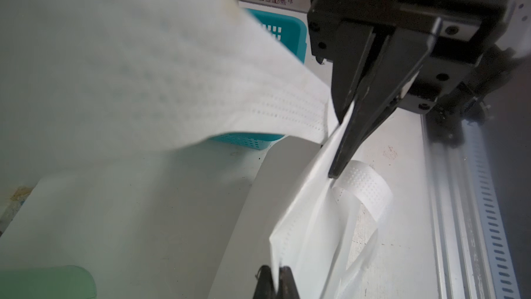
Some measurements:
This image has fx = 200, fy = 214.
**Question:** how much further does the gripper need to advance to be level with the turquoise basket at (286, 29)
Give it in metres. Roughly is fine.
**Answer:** 0.41

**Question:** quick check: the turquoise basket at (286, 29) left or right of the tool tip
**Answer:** right

